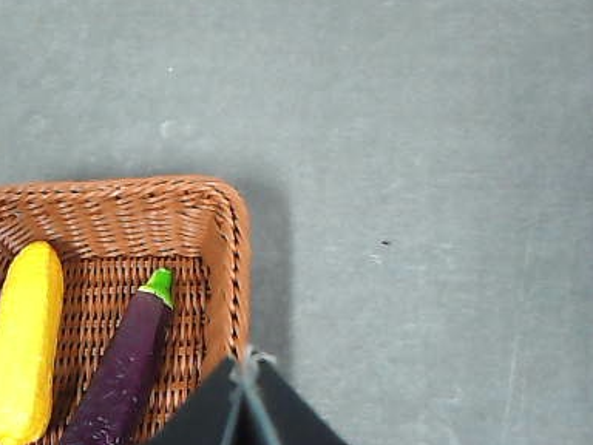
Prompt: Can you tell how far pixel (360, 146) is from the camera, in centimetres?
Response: 51.4 centimetres

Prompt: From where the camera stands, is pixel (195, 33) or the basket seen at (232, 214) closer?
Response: The basket seen at (232, 214)

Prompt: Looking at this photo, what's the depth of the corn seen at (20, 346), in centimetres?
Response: 40.3 centimetres

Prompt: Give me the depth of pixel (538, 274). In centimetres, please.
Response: 46.9 centimetres

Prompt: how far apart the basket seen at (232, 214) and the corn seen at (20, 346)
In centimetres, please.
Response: 14.8 centimetres

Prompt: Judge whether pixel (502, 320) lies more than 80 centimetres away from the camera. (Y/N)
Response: N

